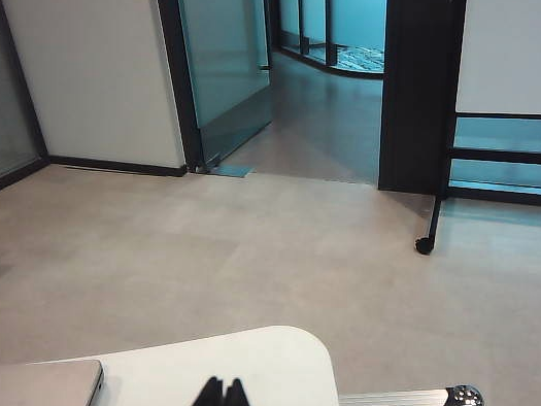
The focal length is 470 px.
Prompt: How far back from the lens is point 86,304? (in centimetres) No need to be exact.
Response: 164

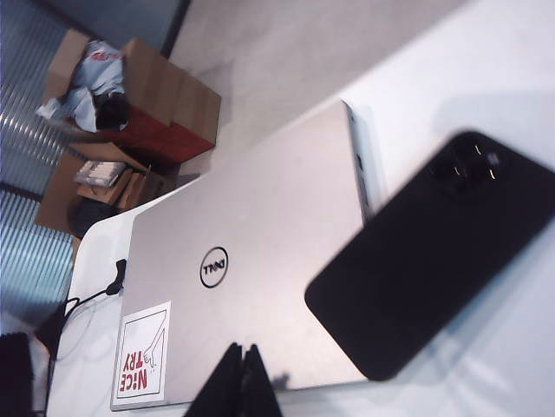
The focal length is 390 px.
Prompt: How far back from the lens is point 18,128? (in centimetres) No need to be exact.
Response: 199

